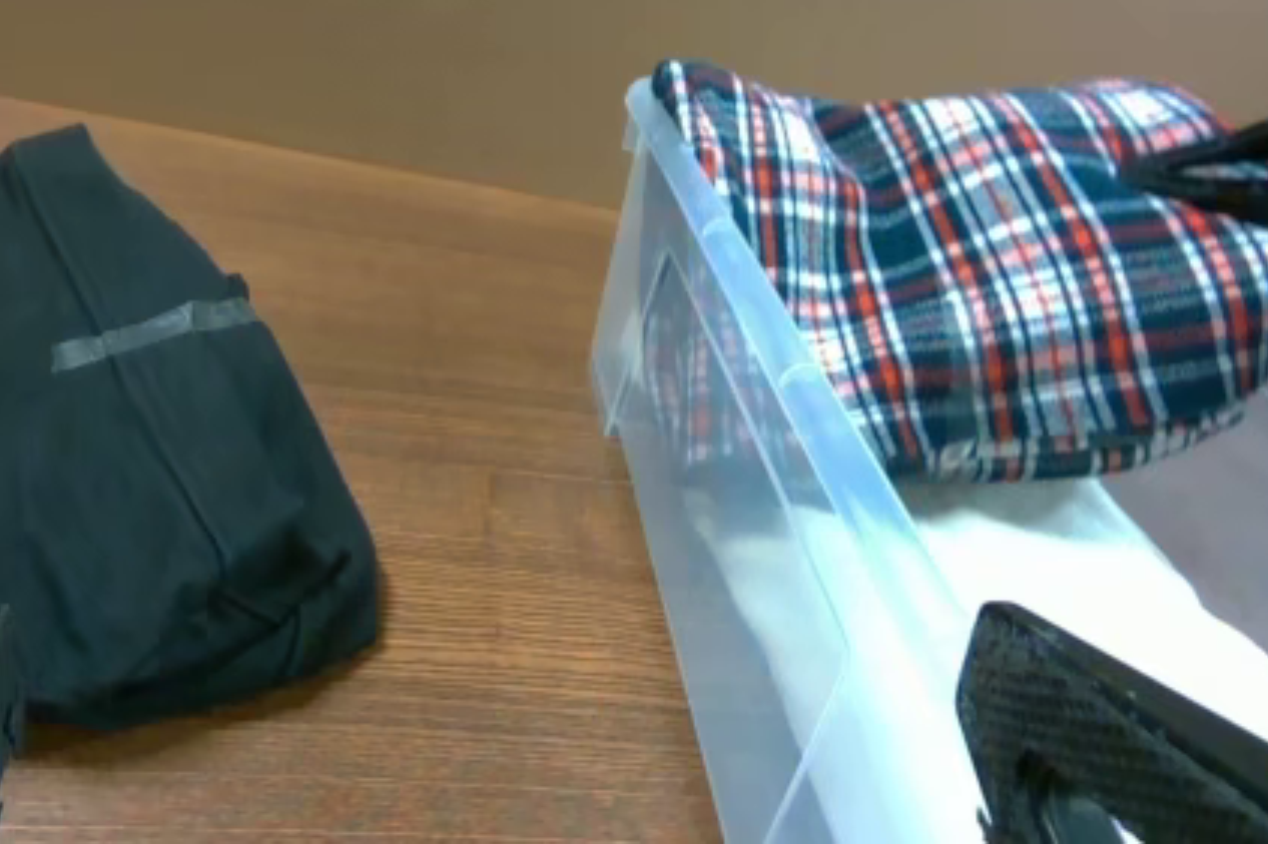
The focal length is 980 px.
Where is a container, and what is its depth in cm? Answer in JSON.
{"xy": [833, 542], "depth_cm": 20.3}
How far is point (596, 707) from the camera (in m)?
0.304
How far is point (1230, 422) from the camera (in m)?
0.328
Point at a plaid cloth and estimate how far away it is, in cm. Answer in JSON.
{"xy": [1041, 313], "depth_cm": 32.4}
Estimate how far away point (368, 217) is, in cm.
55.3
